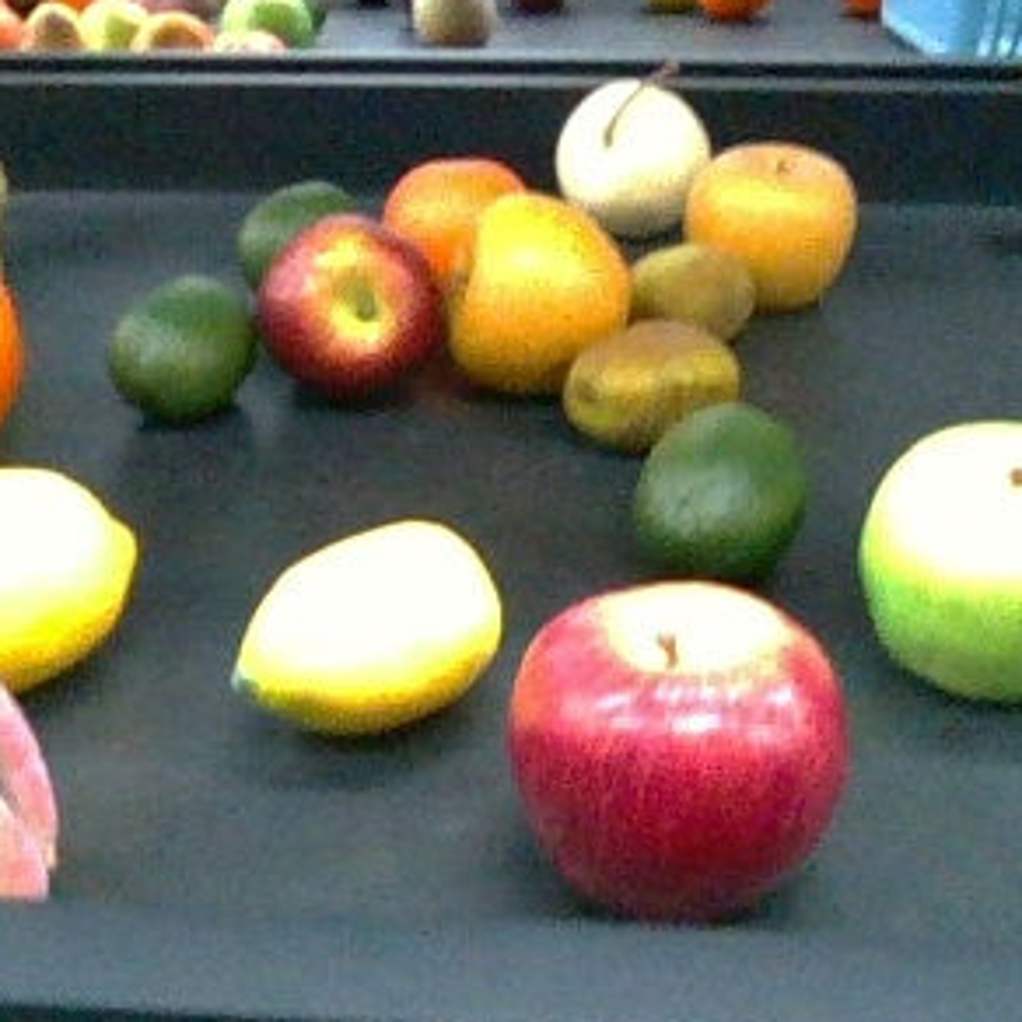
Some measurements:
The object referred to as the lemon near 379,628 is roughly 0.084 m long.
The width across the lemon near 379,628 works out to 0.059 m.
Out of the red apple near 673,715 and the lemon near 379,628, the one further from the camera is the lemon.
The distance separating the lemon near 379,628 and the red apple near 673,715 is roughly 0.109 m.
